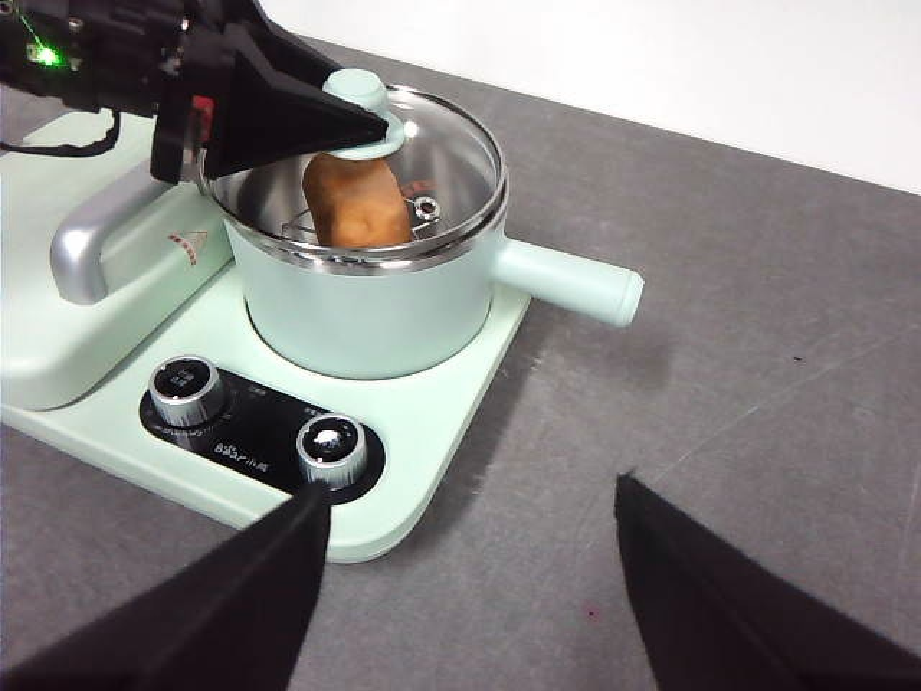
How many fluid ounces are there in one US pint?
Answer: 16 fluid ounces
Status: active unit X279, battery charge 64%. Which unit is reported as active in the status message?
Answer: The active unit is X279.
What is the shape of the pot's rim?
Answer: The pot's rim is circular.
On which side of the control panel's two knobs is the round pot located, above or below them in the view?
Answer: Above the knobs
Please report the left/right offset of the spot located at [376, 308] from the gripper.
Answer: 0.05m left or so.
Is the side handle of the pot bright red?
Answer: No, the side handle of the pot is pale green.
